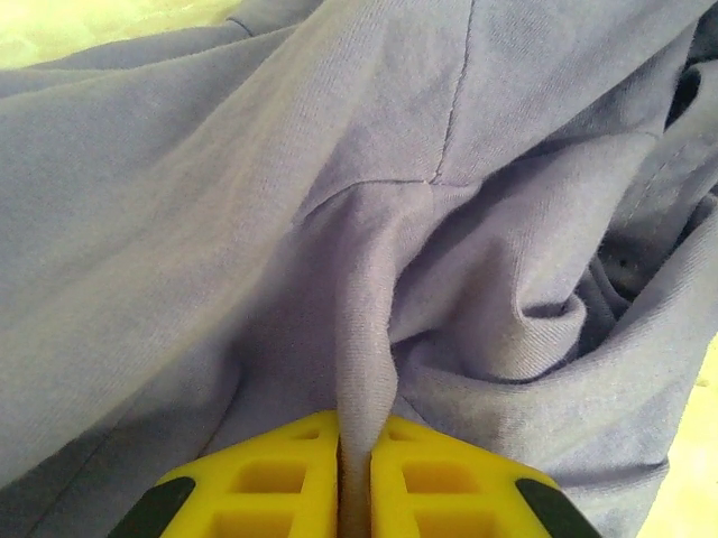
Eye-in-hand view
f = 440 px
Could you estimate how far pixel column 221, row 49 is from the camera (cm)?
11.7

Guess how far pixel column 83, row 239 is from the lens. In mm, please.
100

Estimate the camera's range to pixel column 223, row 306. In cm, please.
9.2

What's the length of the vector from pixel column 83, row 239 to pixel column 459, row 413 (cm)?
9.1

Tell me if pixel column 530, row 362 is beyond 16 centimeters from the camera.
no

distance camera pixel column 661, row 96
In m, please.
0.098

